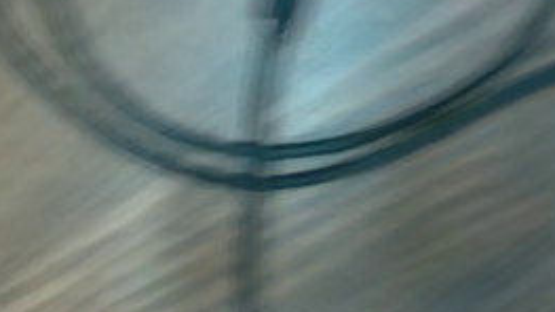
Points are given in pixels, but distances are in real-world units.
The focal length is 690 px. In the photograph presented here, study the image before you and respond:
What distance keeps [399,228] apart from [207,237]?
6.0 centimetres

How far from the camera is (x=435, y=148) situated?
21.0 centimetres

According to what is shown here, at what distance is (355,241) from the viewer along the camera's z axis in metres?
0.215

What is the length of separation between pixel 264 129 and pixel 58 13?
8.0cm

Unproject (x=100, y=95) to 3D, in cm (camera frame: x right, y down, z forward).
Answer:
(-5.9, -2.0, 22.2)

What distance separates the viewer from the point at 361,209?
21.4 centimetres

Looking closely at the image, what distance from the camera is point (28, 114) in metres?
0.226

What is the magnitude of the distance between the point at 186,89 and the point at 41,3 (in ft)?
0.194

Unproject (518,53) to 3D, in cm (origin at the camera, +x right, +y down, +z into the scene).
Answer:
(6.8, -3.0, 20.6)

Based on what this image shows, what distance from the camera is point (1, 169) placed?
22.8 centimetres

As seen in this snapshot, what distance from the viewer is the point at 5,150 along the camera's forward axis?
228 mm

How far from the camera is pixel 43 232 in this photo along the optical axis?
22.7 cm

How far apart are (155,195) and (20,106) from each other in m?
0.057

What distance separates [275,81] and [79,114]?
0.067 metres

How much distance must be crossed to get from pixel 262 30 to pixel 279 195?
5.2 cm

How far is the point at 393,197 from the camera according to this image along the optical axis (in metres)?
0.212

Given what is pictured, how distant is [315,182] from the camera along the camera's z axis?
0.705ft

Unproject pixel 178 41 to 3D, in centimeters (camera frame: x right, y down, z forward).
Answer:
(-3.2, -3.7, 21.8)
